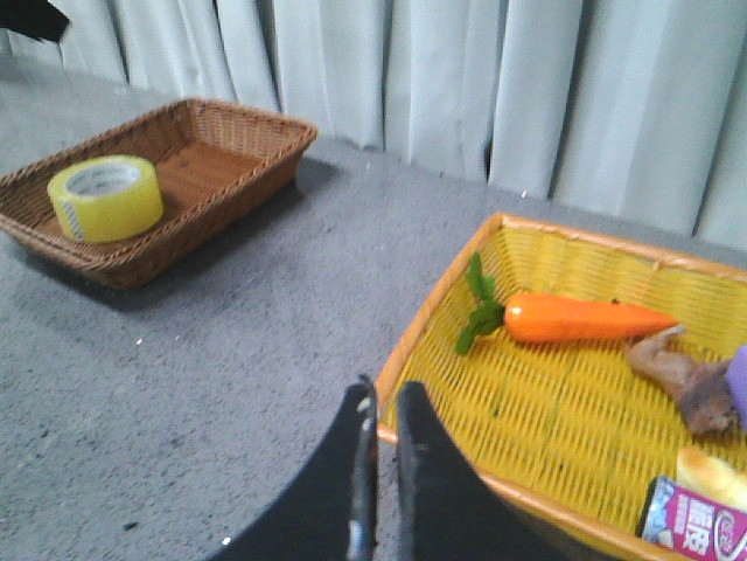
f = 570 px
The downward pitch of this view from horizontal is 39 degrees.
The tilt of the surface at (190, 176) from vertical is 89 degrees.
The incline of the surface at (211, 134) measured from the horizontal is 72 degrees.
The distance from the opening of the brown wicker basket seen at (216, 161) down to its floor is 5.8cm.
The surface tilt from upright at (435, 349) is 28 degrees.
